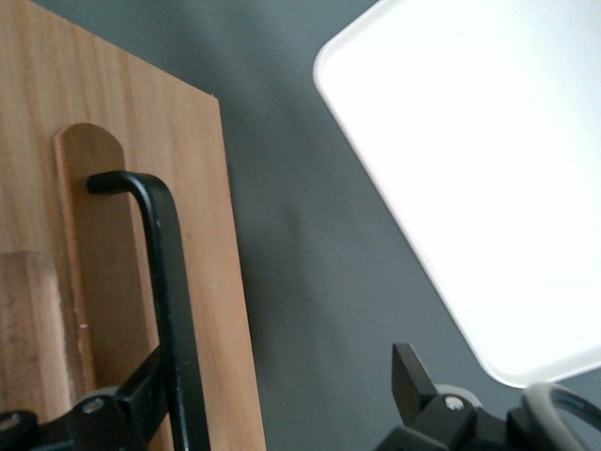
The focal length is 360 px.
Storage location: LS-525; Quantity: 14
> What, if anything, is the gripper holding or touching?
The gripper does not clearly hold anything, although its left jaw is at or very near a black handle.
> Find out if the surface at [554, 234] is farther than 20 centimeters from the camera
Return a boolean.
True
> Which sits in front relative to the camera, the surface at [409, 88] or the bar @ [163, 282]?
The bar @ [163, 282]
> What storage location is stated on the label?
LS-525
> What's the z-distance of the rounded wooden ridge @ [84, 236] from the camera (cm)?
14.1 centimeters
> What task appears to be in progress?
Possibly reaching for or pulling a handle.
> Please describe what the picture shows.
A light wooden panel with a black handle and rounded wooden pieces stands on the left, a bright white tray-like object with rounded corners lies on the right, a plain grey surface lies between them, and dark gripper parts appear along the bottom edge.
